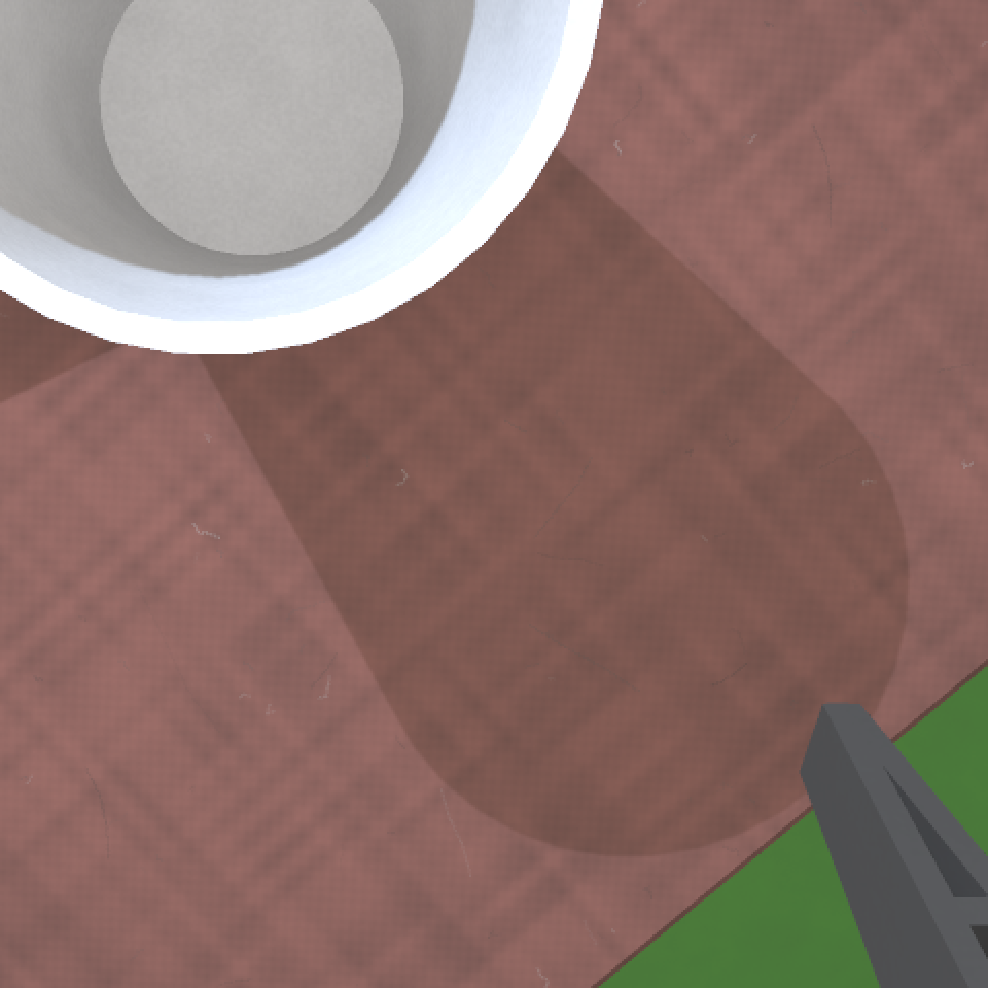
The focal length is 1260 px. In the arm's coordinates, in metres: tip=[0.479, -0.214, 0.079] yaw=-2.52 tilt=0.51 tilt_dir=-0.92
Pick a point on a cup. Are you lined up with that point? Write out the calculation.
Cup: at (210, 149)
Spot straight below the gripper: (309, 594)
Gap right in the picture ≈ -0.014 m
Gap up in the picture ≈ 0.069 m
Picture right, in the arm's axes = (cos(yaw), sin(yaw)) = (cos(-2.52), sin(-2.52)) = (-0.813, -0.582)
Picture up, in the arm's axes = (-sin(yaw), cos(yaw)) = (0.582, -0.813)
Move = gap right × picture right + gap up × picture up = -0.014 × (-0.813, -0.582) + 0.069 × (0.582, -0.813) = (0.052, -0.048) m
Target = tip + move = (0.479, -0.214) + (0.052, -0.048) = (0.531, -0.262) m
Distance to move = √(0.052² + (-0.048)²) = 0.071 m
Lined up (within 0.02 m)? 0.071 ≥ 0.02, so no
